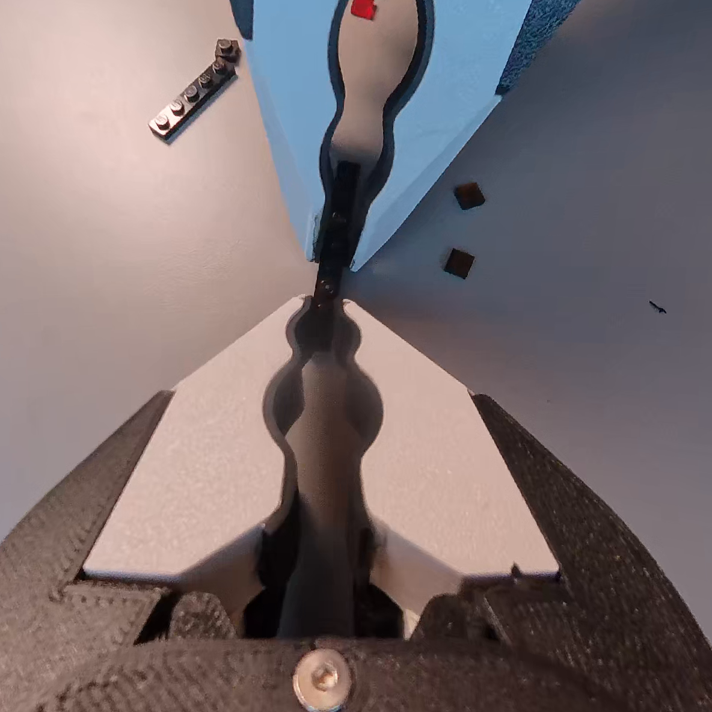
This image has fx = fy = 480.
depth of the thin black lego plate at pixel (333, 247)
The depth is 15.8 cm.

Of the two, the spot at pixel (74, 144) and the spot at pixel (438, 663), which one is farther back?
It would be the spot at pixel (74, 144).

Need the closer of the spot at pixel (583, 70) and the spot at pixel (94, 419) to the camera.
The spot at pixel (94, 419), I think.

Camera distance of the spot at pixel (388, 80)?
Depth: 18.8 cm.

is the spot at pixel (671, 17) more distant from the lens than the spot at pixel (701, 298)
yes

